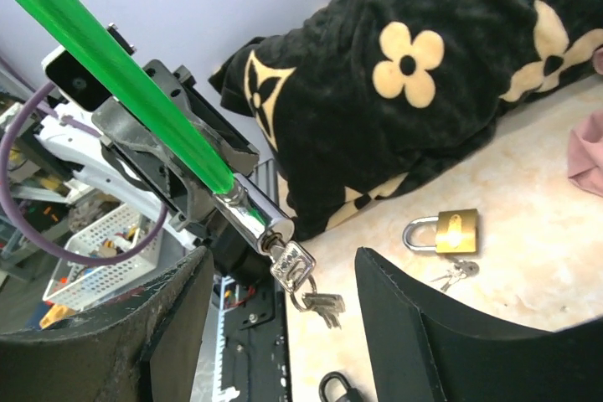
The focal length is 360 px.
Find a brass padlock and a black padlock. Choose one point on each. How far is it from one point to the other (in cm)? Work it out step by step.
Brass padlock: pixel (457, 222), depth ≈ 48.3 cm
Black padlock: pixel (339, 377), depth ≈ 44.8 cm
Difference across the image ≈ 25.0 cm
Depth difference = 48.3 - 44.8 = 3.5 cm
Total distance = √(difference across the image² + depth difference²) = √(25.0² + 3.5²) = 25.2 cm
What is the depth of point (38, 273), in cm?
326.3
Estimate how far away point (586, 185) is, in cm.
43.4
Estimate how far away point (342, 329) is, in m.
0.499
